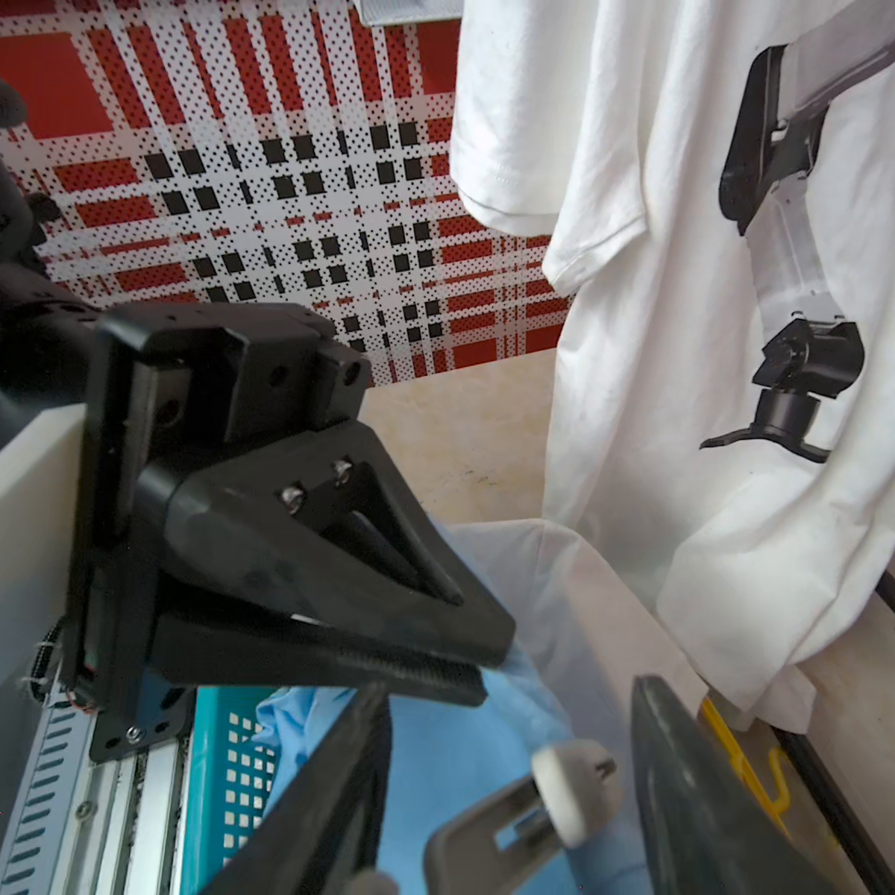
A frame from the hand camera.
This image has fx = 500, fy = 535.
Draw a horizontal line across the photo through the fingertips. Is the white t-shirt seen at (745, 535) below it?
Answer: no
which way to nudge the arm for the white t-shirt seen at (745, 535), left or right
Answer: right
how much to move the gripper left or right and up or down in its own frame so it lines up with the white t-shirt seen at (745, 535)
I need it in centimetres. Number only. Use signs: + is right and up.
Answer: 19.1, -15.6
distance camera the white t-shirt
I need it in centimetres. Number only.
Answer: 40.3
